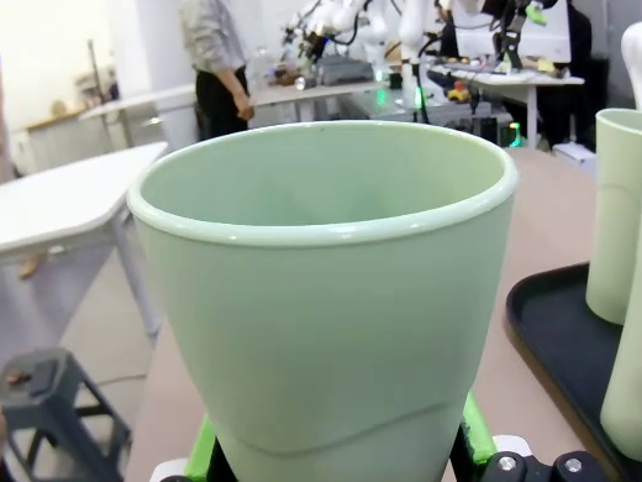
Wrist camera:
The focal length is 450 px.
the spot at pixel x=58, y=263 distance from viewpoint = 271 cm
range the spot at pixel x=490, y=192 to the spot at pixel x=612, y=352 = 30 cm
the spot at pixel x=100, y=365 → the spot at pixel x=375, y=97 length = 187 cm
est. distance the spot at pixel x=58, y=263 to the spot at pixel x=64, y=41 = 265 cm
depth to the spot at pixel x=375, y=97 = 231 cm
the spot at pixel x=612, y=352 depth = 28 cm
